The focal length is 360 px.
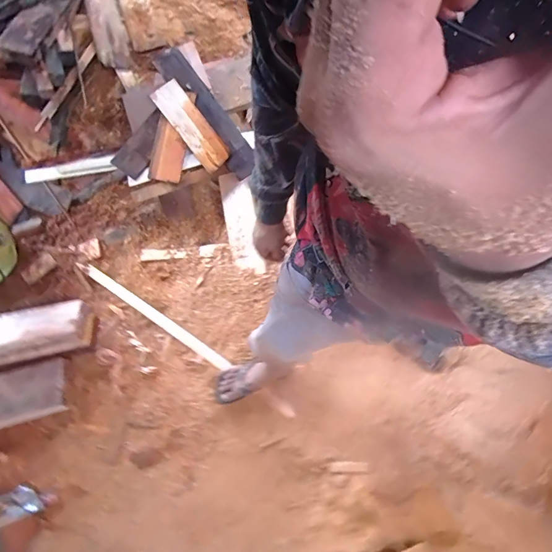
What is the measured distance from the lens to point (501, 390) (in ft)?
3.789

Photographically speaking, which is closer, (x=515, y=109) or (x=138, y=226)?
(x=515, y=109)

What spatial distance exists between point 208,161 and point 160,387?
2.848 feet

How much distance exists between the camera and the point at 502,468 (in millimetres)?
1050

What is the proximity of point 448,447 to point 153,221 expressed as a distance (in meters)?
1.344

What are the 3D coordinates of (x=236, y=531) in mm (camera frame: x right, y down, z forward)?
(-113, 725, 1022)

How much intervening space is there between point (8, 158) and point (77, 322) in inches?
31.44

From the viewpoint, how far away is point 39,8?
142.5cm

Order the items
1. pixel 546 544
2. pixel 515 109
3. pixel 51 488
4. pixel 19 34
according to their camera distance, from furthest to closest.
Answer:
1. pixel 19 34
2. pixel 51 488
3. pixel 546 544
4. pixel 515 109

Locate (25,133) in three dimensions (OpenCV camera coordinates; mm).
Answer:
(-1002, -571, 1441)

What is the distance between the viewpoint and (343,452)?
1.105m

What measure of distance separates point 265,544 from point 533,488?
2.503 ft

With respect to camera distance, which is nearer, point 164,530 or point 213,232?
point 164,530

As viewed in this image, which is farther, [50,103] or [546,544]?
[50,103]

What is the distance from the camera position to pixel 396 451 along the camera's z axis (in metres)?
1.104

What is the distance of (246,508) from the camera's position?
41.30 inches

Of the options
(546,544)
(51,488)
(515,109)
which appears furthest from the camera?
(51,488)

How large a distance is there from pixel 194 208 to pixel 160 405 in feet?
2.547

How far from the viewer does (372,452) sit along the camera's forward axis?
1102 mm

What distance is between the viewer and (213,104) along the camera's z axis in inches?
57.35

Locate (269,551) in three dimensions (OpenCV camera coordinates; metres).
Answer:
(-0.018, 0.764, 0.997)

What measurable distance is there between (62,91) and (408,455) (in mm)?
1818

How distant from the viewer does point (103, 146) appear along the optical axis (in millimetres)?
1440
